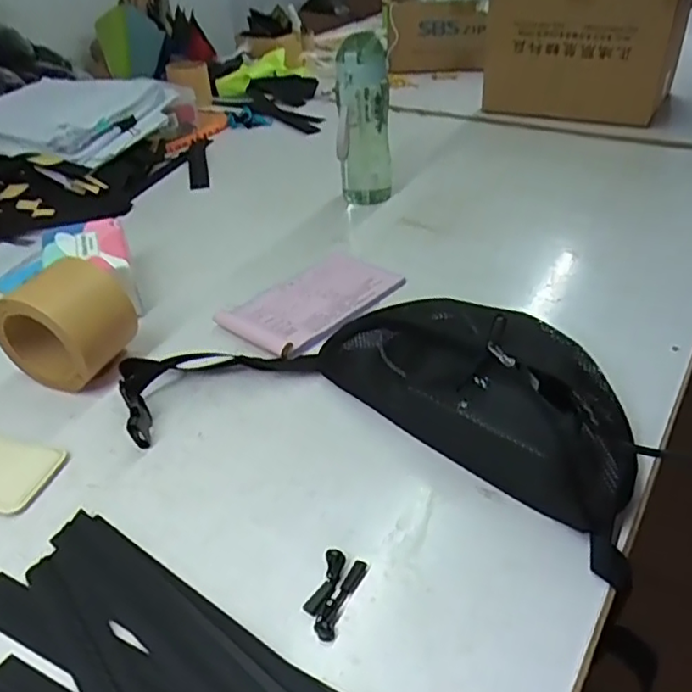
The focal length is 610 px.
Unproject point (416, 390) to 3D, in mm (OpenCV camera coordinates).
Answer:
(56, 35, 483)

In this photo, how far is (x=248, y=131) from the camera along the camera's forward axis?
111.7 cm

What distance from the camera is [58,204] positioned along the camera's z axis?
867 mm

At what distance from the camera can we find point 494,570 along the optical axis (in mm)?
419

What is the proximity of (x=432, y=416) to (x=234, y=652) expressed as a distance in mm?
218

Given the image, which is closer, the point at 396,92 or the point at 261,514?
the point at 261,514

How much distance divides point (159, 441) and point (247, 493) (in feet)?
0.325

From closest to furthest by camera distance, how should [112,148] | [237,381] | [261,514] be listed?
[261,514] < [237,381] < [112,148]

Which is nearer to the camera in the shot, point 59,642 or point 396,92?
point 59,642

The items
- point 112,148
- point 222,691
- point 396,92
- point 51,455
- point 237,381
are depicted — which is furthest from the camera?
point 396,92

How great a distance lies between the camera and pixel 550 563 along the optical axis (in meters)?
0.416

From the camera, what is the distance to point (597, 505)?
0.414 m

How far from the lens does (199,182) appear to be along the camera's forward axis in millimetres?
938

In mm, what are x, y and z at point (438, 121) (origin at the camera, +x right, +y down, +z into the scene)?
(164, -399, 1093)

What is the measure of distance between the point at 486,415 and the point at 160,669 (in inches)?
10.76

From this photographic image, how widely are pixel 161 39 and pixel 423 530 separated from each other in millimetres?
2119

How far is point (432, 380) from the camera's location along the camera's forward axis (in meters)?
0.483

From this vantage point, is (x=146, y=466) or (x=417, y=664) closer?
(x=417, y=664)

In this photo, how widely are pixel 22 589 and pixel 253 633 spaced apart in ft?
0.556

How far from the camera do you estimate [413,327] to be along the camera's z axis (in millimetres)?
515

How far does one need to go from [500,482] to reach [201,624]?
0.761 feet

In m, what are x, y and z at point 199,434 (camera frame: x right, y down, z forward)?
(-0.126, 0.077, 0.530)

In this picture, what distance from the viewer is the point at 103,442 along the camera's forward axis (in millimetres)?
528
